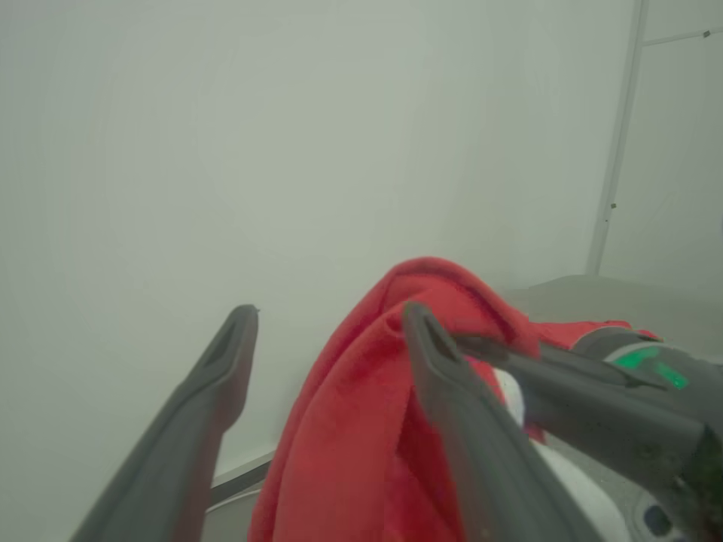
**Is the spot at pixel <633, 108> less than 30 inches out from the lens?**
No

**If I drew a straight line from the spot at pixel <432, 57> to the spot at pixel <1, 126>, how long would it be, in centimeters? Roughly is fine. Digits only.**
77

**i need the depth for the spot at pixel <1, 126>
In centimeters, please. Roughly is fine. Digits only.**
41

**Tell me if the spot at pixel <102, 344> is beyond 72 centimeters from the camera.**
No

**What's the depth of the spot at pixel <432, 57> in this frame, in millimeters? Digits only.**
812

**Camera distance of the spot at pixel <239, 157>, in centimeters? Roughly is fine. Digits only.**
61

